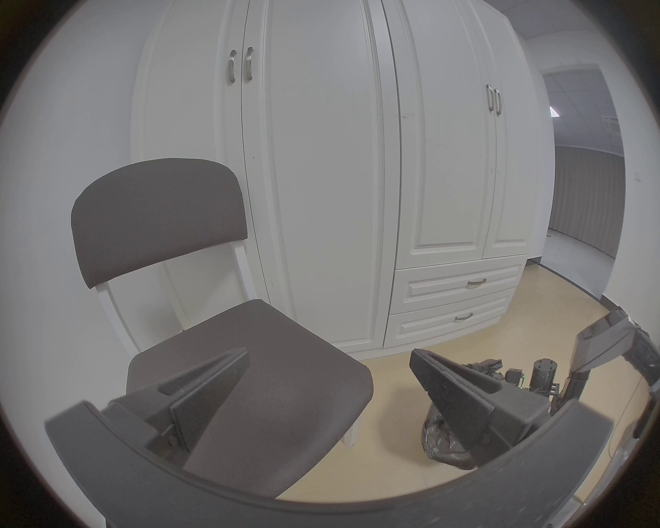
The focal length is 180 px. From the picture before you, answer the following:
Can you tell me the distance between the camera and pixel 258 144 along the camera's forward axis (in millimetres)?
367

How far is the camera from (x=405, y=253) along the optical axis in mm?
524

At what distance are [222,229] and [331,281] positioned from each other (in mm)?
331

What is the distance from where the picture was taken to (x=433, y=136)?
0.388 m

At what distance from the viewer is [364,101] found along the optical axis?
34.5 centimetres

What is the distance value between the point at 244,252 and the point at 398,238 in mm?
430

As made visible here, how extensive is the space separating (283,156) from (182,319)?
25.96 inches

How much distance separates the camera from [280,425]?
171mm

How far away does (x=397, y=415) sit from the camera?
0.481 metres

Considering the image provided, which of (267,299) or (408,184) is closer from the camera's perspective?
(408,184)

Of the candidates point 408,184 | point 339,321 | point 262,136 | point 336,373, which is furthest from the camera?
point 339,321

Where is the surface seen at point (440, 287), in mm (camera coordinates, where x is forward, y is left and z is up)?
(594, -413, -87)

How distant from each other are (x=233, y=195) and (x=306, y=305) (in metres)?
0.383

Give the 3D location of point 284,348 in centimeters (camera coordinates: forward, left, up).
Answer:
(29.7, 8.0, -15.0)

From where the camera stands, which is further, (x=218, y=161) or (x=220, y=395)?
(x=218, y=161)

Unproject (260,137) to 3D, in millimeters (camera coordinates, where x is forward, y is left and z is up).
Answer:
(361, 168, 308)

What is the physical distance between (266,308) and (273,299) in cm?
13.9

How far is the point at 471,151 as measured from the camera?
40.7 cm

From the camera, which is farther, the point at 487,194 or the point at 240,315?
the point at 487,194

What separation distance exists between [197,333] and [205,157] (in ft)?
1.408

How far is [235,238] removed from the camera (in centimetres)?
39.9

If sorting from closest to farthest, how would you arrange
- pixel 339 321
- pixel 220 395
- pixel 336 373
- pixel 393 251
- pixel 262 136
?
pixel 220 395 < pixel 336 373 < pixel 262 136 < pixel 393 251 < pixel 339 321

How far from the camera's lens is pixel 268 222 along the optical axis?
0.447 meters
